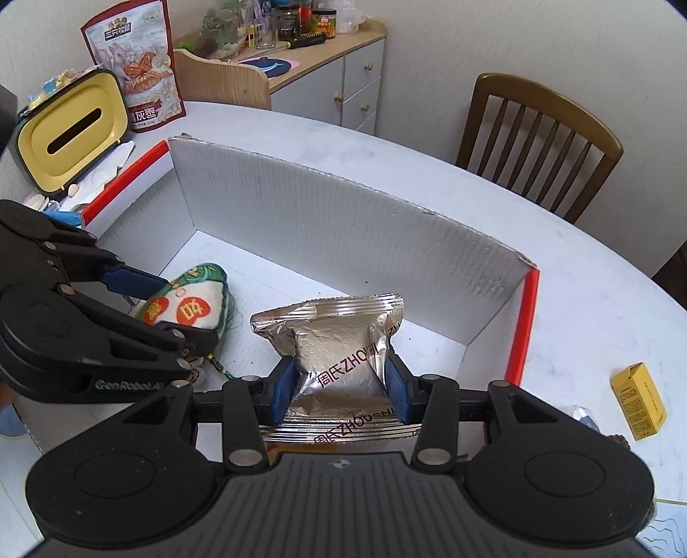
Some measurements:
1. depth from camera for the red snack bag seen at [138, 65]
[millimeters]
320
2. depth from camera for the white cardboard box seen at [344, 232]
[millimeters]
209
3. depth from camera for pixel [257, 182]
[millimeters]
209
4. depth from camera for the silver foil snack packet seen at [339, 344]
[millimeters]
141
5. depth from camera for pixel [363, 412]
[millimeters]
126
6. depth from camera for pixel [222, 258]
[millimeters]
275
